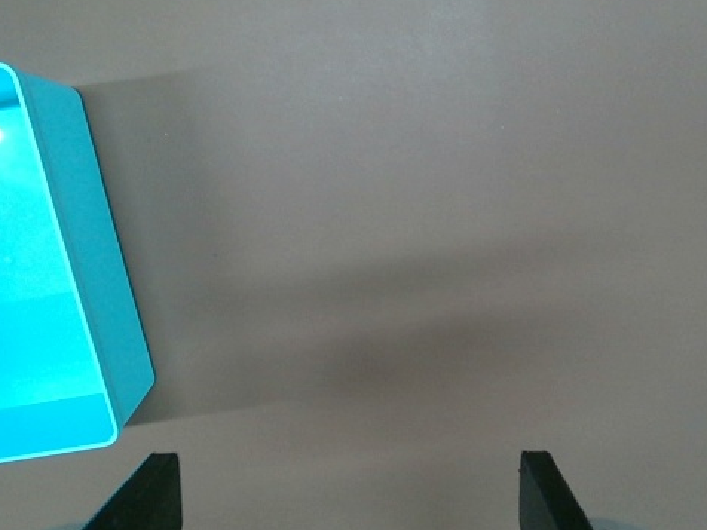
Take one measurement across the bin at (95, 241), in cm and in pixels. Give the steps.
True size ≈ 32.5 cm
Edges: (32, 76), (32, 457)
Size in pixels = 457 - 76 = 381 px
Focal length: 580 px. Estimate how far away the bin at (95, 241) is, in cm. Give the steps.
Distance = focal length * true size / size in pixels = 580 * 32.5 / 381 = 49.5 cm
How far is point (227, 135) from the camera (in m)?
0.534
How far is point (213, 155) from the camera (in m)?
0.538
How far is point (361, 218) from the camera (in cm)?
54.7
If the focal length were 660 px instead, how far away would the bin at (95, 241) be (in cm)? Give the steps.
Distance = focal length * true size / size in pixels = 660 * 32.5 / 381 = 56.3 cm
